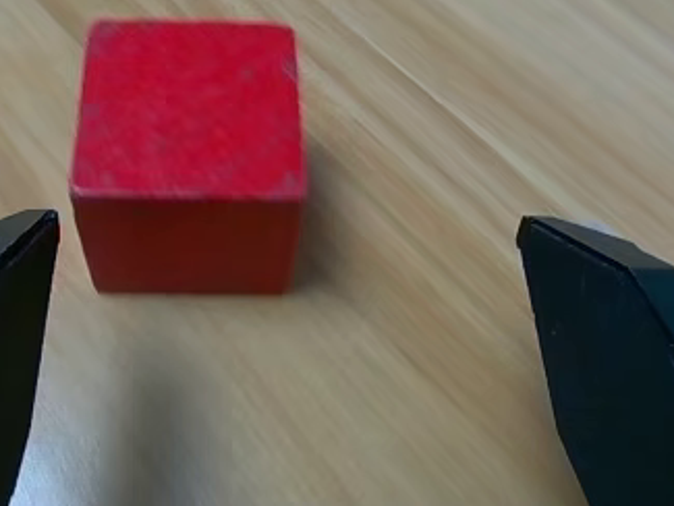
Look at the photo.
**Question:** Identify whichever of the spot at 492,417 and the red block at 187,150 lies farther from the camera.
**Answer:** The spot at 492,417.

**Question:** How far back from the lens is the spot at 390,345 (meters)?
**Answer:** 0.163 m.

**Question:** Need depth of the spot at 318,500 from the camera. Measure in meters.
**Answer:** 0.146 m.

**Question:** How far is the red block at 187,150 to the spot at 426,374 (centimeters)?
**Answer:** 6.3 cm.

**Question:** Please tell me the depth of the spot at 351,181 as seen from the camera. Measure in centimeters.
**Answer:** 18.1 cm.

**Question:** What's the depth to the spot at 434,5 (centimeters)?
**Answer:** 21.3 cm.

